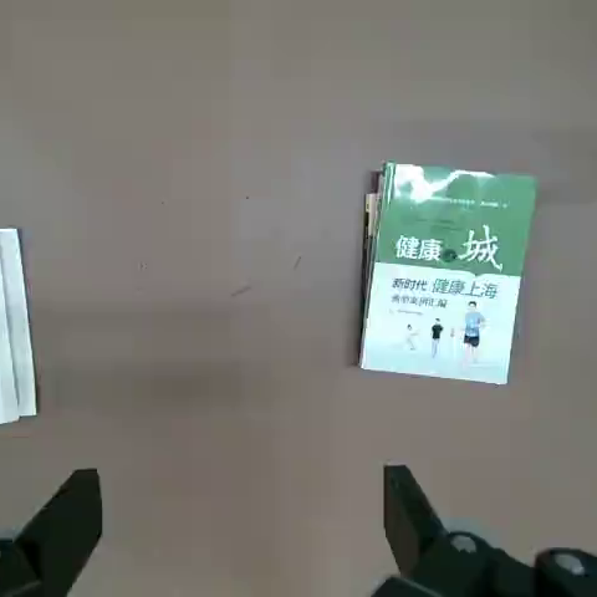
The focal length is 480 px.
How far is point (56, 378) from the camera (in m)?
0.611
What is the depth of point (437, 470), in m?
0.621
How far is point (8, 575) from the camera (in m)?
0.088
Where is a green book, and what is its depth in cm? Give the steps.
Position in the image: (445, 273)
Opposite edges: (432, 376), (455, 169)
Size in pixels = √((455 - 432)² + (376 - 169)²) = 208 px
Physical size ≈ 23.9 cm
Distance from the camera = focal length × physical size / size in pixels = 480 × 23.9 / 208 = 55.2 cm
